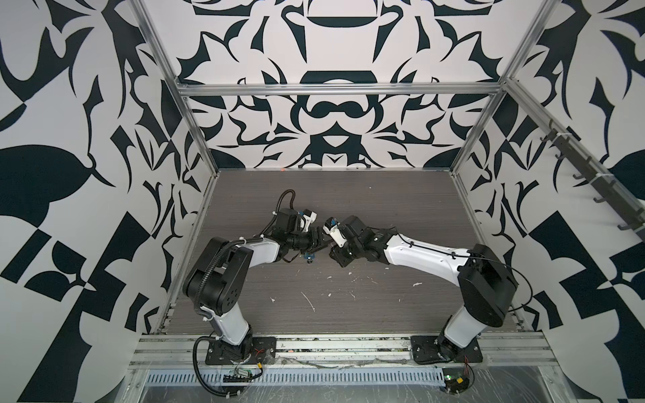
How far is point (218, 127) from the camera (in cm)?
110.3
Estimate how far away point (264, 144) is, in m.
1.174
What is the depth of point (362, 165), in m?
1.281
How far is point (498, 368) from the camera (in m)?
0.730
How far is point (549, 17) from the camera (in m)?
0.763
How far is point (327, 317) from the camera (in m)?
0.826
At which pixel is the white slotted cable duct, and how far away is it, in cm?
(171, 378), 71.4 cm
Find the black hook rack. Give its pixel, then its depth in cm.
(611, 192), 56.4 cm
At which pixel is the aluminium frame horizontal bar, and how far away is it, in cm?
(486, 88), 96.5 cm
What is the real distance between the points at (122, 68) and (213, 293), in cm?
69.2
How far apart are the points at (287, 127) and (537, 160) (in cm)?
90.8
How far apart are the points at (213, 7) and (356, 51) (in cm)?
46.2
